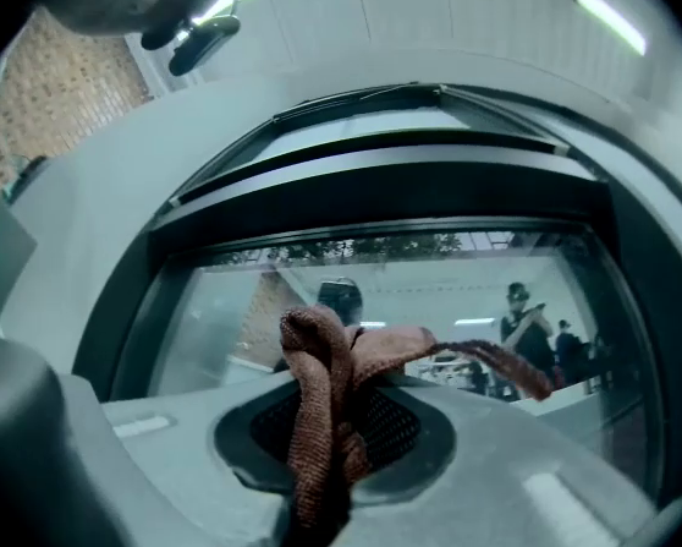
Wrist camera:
(1) Give me the depth of the reddish-brown cloth at pixel (319, 416).
(A) 108 millimetres
(B) 70 millimetres
Solution: B
(2) Give me the depth of pixel (303, 152).
(A) 257 millimetres
(B) 434 millimetres
(C) 1240 millimetres
(D) 734 millimetres
Solution: A
(3) Give me the depth of pixel (350, 124).
(A) 897 millimetres
(B) 620 millimetres
Solution: B
(4) Give me the depth of pixel (352, 383).
(A) 54 millimetres
(B) 85 millimetres
Solution: B
(5) Give me the depth of pixel (375, 164).
(A) 188 millimetres
(B) 106 millimetres
(C) 334 millimetres
Solution: A
(6) Give me the depth of pixel (468, 198).
(A) 195 millimetres
(B) 387 millimetres
Solution: A
